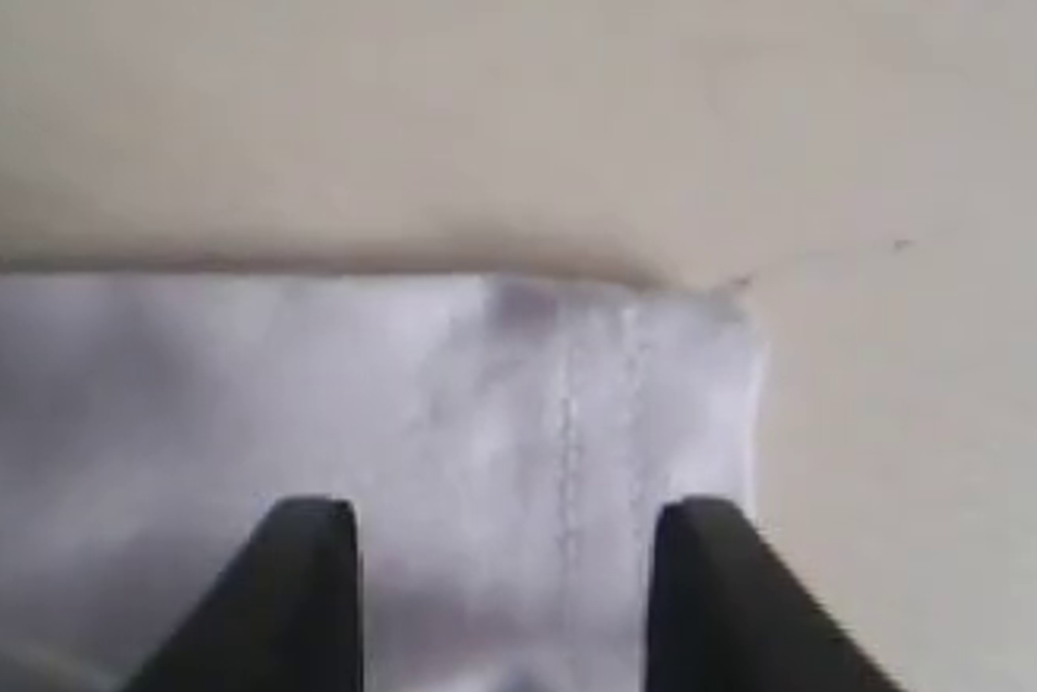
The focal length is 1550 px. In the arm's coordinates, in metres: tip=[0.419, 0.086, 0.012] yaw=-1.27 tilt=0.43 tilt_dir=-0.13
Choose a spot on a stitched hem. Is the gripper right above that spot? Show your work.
Stitched hem: at (583, 399)
Where the gripper would land: (425, 520)
Gap right in the picture ≈ 0.016 m
Gap up in the picture ≈ 0.011 m
Picture right, in the arm's axes = (cos(yaw), sin(yaw)) = (cos(-1.27), sin(-1.27)) = (0.296, -0.955)
Picture up, in the arm's axes = (-sin(yaw), cos(yaw)) = (0.955, 0.296)
Move = gap right × picture right + gap up × picture up = 0.016 × (0.296, -0.955) + 0.011 × (0.955, 0.296) = (0.015, -0.012) m
New position = tip + move = (0.419, 0.086) + (0.015, -0.012) = (0.434, 0.074) m
Distance to move = √(0.015² + (-0.012)²) = 0.019 m
Lined up (within 0.02 m)? 0.019 < 0.02, so yes
